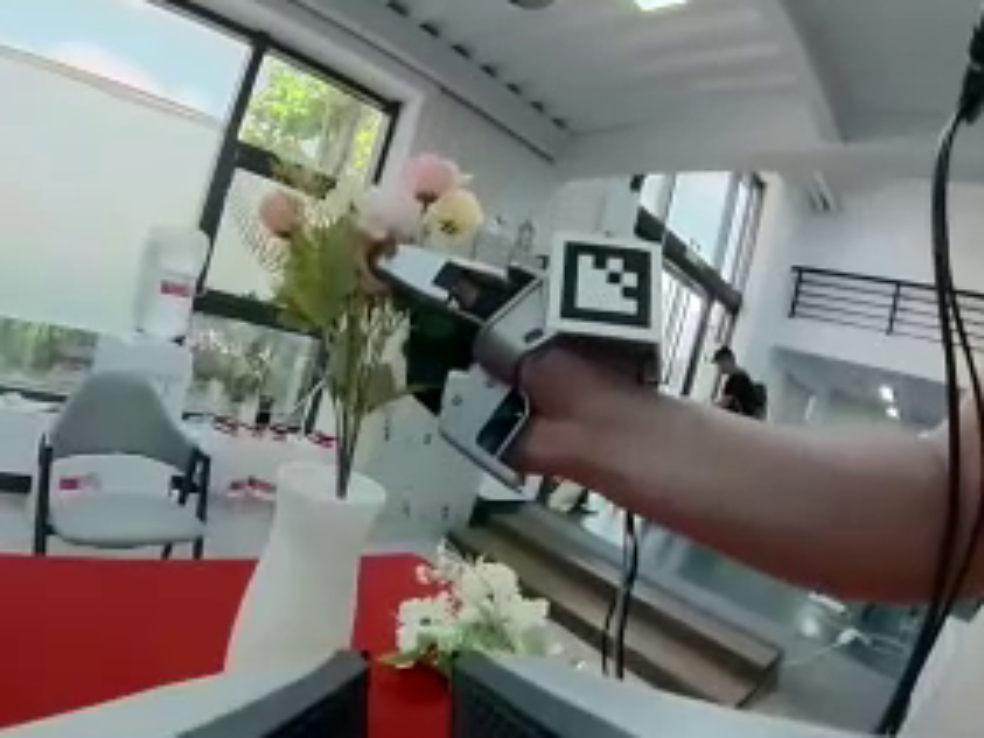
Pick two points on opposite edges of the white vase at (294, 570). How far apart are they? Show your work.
True size ~ 6.8 cm
Edges: (260, 561), (355, 587)
Apparent size = sqrt((355 - 260)**2 + (587 - 561)**2) = 98 px
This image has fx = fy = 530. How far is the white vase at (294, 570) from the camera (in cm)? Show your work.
Distance = focal length * true size / apparent size = 530 * 6.8 / 98 = 36.8 cm
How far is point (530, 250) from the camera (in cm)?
313.7
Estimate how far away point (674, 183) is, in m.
4.013
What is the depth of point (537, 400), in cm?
31.1
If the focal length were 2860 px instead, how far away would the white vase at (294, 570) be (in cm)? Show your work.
Distance = focal length * true size / apparent size = 2860 * 6.8 / 98 = 198.4 cm
